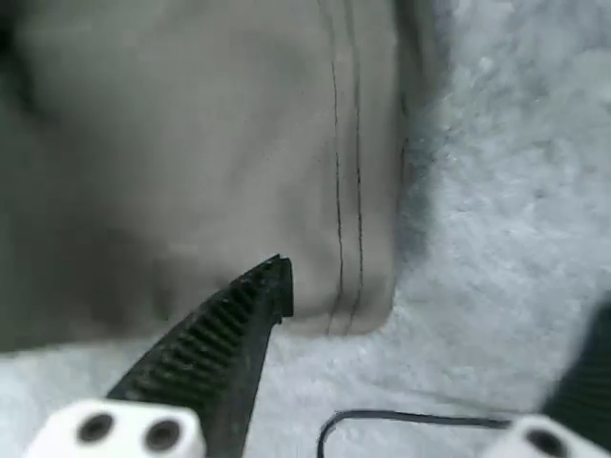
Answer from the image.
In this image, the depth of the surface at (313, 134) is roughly 0.147 metres.
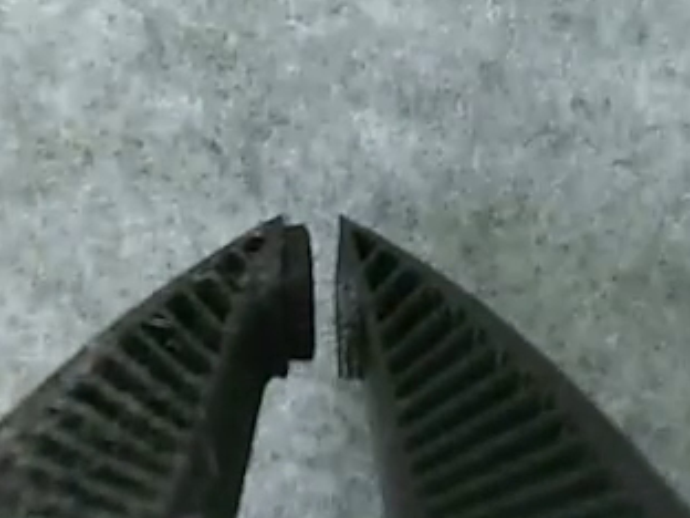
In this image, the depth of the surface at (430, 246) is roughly 0.140 metres.
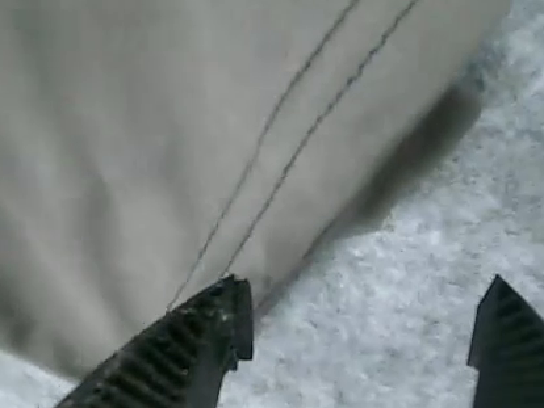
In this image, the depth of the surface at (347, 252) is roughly 0.165 metres.
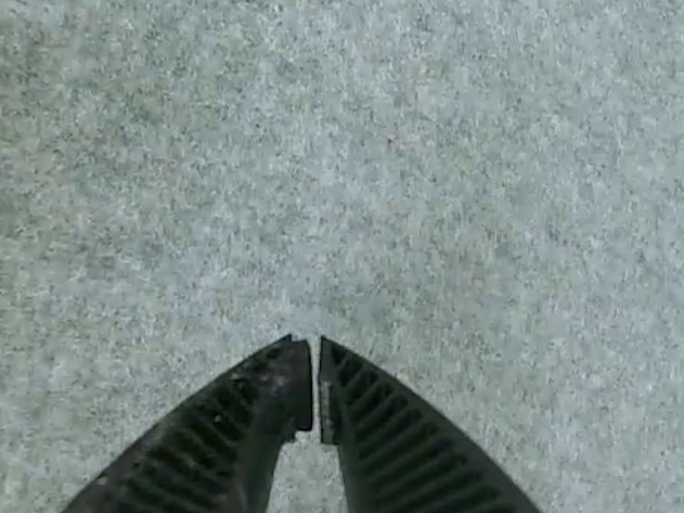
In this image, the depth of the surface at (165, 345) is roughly 0.223 metres.
